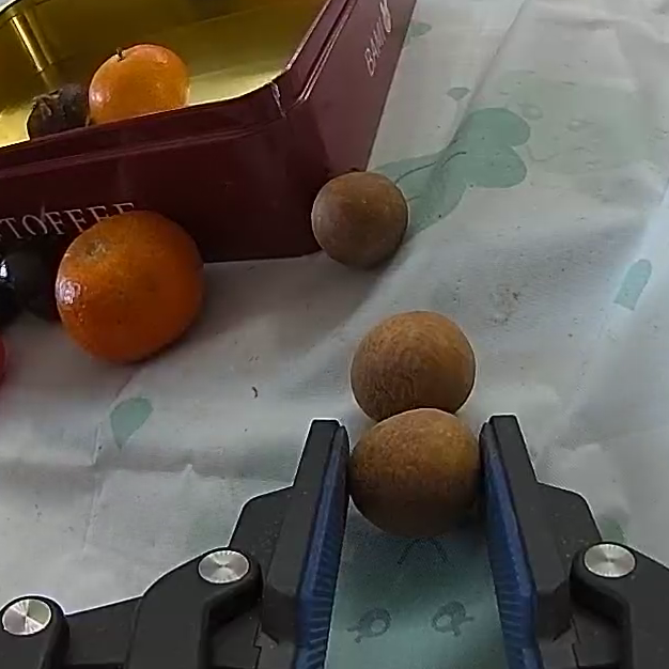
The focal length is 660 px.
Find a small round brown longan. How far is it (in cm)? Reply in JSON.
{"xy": [411, 464], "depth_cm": 10.5}
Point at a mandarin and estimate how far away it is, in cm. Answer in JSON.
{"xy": [126, 285], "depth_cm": 14.9}
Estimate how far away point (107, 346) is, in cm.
15.3
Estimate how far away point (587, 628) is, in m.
0.069
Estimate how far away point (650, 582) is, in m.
0.071
